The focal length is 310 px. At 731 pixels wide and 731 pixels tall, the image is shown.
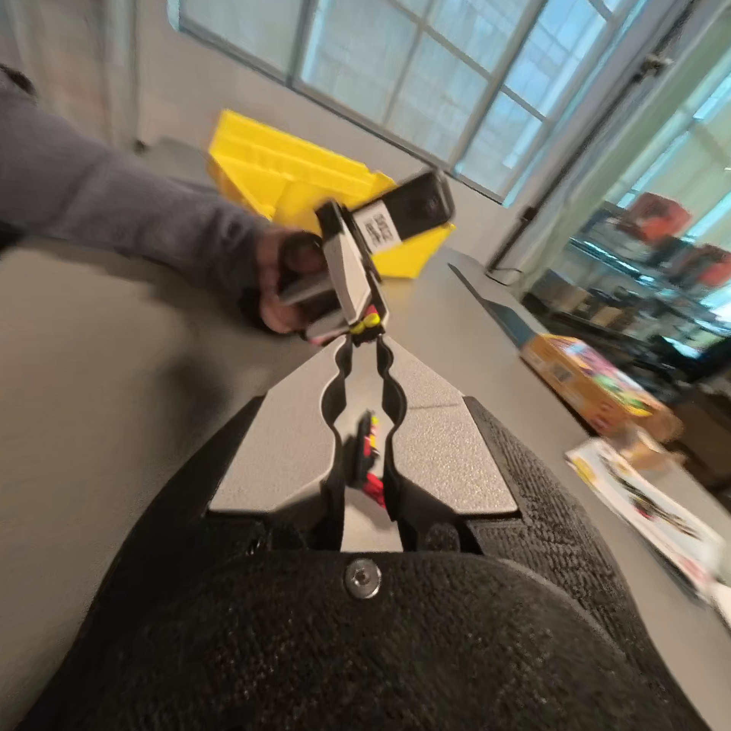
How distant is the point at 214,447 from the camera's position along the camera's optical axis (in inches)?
3.10

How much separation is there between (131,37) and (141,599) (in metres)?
2.944

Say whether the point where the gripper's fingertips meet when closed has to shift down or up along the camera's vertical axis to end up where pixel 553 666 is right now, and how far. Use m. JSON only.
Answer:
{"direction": "down", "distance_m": 0.054}

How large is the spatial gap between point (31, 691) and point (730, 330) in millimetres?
6263

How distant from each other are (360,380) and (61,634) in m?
0.215

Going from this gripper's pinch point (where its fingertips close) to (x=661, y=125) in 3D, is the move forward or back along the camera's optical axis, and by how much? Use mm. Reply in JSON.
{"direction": "forward", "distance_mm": 2371}

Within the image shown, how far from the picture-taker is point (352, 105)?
7.721ft

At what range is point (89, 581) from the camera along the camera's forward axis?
0.396 ft

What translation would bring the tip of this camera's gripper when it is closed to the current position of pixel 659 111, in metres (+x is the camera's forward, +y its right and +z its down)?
(2.355, 2.405, -2.062)

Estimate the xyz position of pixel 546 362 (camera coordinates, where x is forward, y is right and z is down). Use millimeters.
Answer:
(444, 262, -5)

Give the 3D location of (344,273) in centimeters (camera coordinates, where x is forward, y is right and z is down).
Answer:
(16.3, -1.1, -4.9)

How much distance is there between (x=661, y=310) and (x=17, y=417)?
556.7 centimetres

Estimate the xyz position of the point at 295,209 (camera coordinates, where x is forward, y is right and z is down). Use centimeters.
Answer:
(31.9, -7.3, -16.2)

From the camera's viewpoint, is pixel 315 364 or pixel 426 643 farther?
pixel 315 364

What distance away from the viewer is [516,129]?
9.012ft

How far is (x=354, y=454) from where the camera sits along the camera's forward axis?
21.3 cm

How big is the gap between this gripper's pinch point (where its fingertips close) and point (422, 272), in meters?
0.471

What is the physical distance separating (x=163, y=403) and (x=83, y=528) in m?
0.072

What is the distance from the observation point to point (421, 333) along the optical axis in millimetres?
396

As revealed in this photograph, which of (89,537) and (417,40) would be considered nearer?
(89,537)

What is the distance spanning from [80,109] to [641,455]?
3.019 m

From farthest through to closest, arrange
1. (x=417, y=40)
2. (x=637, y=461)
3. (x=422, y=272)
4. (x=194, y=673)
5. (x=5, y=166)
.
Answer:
(x=417, y=40)
(x=422, y=272)
(x=637, y=461)
(x=5, y=166)
(x=194, y=673)

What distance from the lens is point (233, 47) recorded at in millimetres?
2016

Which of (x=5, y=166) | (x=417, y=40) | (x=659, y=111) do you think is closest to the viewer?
(x=5, y=166)

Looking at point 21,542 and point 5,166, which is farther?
point 5,166

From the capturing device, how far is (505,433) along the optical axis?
82mm

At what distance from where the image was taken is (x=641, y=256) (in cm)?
312.9
